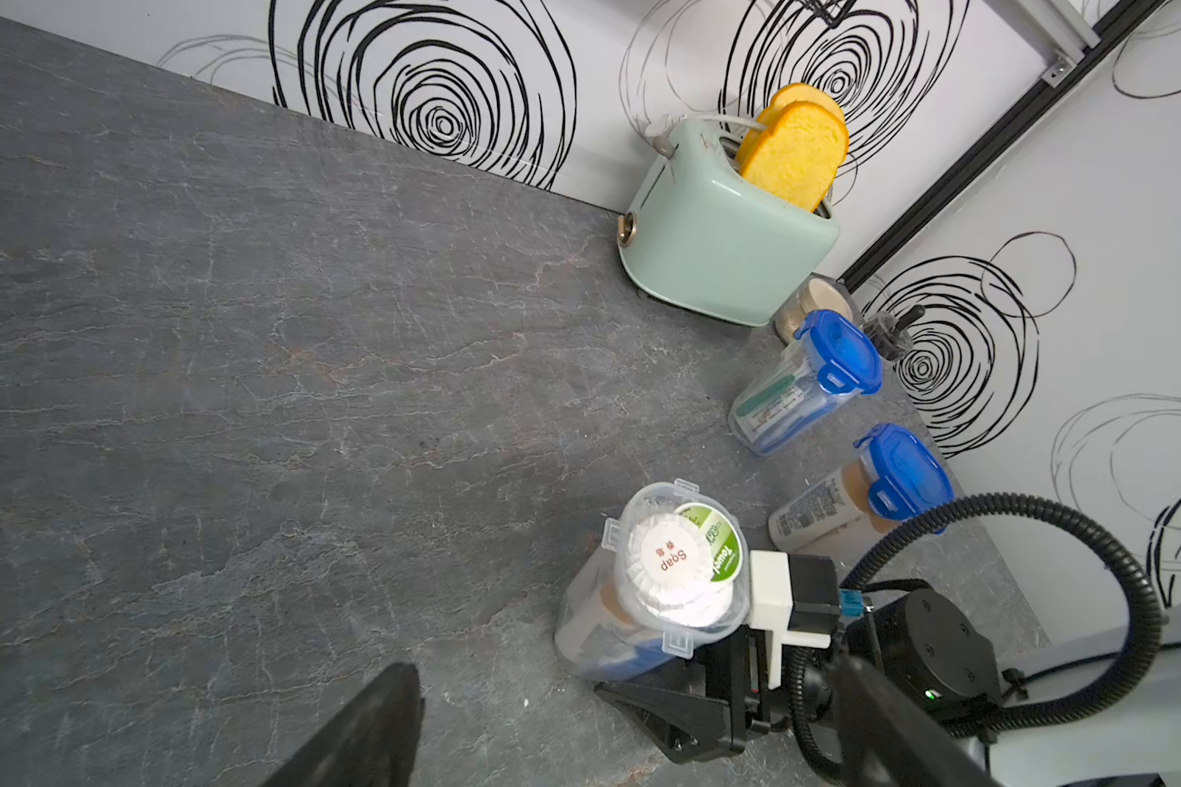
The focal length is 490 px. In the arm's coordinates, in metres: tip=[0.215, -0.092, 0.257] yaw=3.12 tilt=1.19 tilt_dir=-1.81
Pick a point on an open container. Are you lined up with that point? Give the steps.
Open container: pixel (579, 617)
Where the gripper would land, going straight down: (406, 766)
Error right in the image ~ 0.075 m
Error up in the image ~ 0.070 m
Image right, in the arm's axes = (cos(yaw), sin(yaw)) = (cos(3.12), sin(3.12)) = (-1.000, 0.022)
Image up, in the arm's axes = (-sin(yaw), cos(yaw)) = (-0.022, -1.000)
Move = error right * image right + error up * image up = 0.075 * (-1.000, 0.022) + 0.070 * (-0.022, -1.000) = (-0.077, -0.068) m
Goal = tip + move = (0.215, -0.092) + (-0.077, -0.068) = (0.138, -0.160) m
Distance to move = sqrt((-0.077)**2 + (-0.068)**2) = 0.103 m
Lined up (within 0.02 m)? 0.103 >= 0.02, so no
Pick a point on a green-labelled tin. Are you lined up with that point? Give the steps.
Green-labelled tin: pixel (718, 540)
Where the gripper would land, going straight down: (406, 766)
Error right in the image ~ 0.111 m
Error up in the image ~ 0.088 m
Image right, in the arm's axes = (cos(yaw), sin(yaw)) = (cos(3.12), sin(3.12)) = (-1.000, 0.022)
Image up, in the arm's axes = (-sin(yaw), cos(yaw)) = (-0.022, -1.000)
Move = error right * image right + error up * image up = 0.111 * (-1.000, 0.022) + 0.088 * (-0.022, -1.000) = (-0.113, -0.086) m
Goal = tip + move = (0.215, -0.092) + (-0.113, -0.086) = (0.102, -0.178) m
Distance to move = sqrt((-0.113)**2 + (-0.086)**2) = 0.142 m
Lined up (within 0.02 m)? 0.142 >= 0.02, so no
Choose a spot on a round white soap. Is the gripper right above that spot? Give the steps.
Round white soap: pixel (674, 566)
Where the gripper would land, going straight down: (406, 766)
Error right in the image ~ 0.088 m
Error up in the image ~ 0.074 m
Image right, in the arm's axes = (cos(yaw), sin(yaw)) = (cos(3.12), sin(3.12)) = (-1.000, 0.022)
Image up, in the arm's axes = (-sin(yaw), cos(yaw)) = (-0.022, -1.000)
Move = error right * image right + error up * image up = 0.088 * (-1.000, 0.022) + 0.074 * (-0.022, -1.000) = (-0.090, -0.072) m
Goal = tip + move = (0.215, -0.092) + (-0.090, -0.072) = (0.125, -0.164) m
Distance to move = sqrt((-0.090)**2 + (-0.072)**2) = 0.115 m
Lined up (within 0.02 m)? 0.115 >= 0.02, so no
